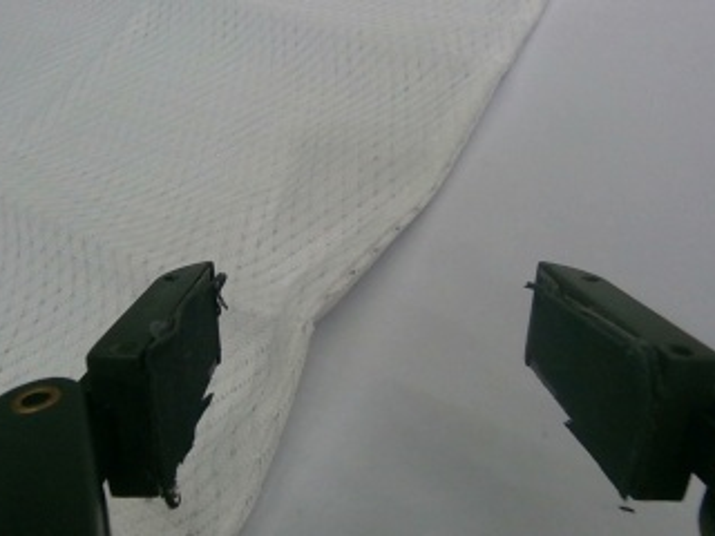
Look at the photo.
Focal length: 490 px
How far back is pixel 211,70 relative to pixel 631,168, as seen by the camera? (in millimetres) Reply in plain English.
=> Roughly 38 mm.
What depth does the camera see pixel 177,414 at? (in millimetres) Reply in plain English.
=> The camera is 76 mm from pixel 177,414.
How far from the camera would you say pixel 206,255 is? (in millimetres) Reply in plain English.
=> The camera is 186 mm from pixel 206,255.
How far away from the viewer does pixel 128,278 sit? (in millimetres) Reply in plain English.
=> 182 mm from the camera.
